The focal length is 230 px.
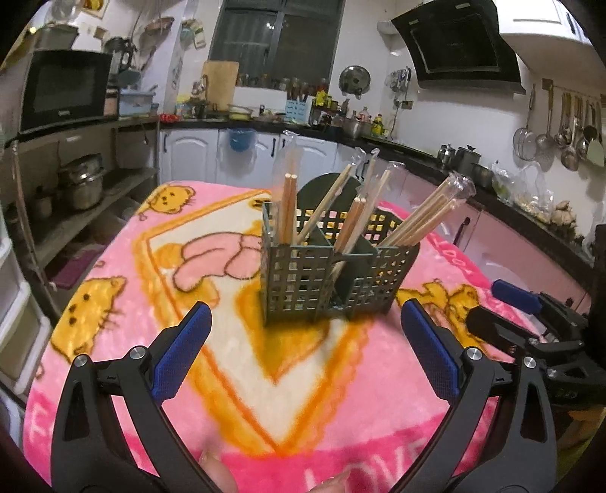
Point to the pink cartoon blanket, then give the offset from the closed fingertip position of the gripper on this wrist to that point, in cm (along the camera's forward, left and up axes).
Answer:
(125, 288), offset (11.7, 24.2, -2.9)

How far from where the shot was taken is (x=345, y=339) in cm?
25.4

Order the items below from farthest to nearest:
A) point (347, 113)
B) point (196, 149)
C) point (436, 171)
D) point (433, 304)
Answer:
1. point (347, 113)
2. point (196, 149)
3. point (436, 171)
4. point (433, 304)

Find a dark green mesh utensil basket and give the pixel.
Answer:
(333, 280)

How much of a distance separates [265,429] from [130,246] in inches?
14.00

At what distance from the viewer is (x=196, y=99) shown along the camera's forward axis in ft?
4.672

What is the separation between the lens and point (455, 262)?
472mm

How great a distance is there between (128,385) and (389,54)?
2633 mm

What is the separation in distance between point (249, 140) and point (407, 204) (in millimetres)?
1031

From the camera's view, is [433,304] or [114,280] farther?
[433,304]

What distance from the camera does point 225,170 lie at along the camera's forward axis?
1477mm

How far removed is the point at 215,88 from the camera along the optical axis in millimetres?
1559

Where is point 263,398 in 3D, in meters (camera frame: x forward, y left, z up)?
(0.177, 0.036, -0.143)

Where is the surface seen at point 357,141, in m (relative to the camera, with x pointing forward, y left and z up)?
(1.252, -0.321, 0.582)

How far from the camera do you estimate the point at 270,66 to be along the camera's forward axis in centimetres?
167.9

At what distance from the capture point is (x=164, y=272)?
0.964ft

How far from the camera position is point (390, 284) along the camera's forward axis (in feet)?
0.908

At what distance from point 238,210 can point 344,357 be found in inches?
15.86

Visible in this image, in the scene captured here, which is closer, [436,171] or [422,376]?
[422,376]
